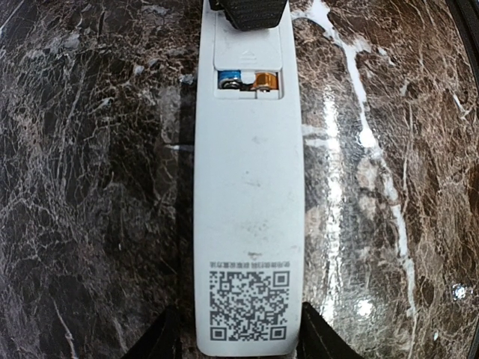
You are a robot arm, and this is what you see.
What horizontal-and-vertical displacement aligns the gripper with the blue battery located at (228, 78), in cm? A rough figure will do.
Correction is 0 centimeters left and 8 centimeters up.
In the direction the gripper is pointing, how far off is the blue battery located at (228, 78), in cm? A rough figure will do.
3 centimeters from the fingertips.
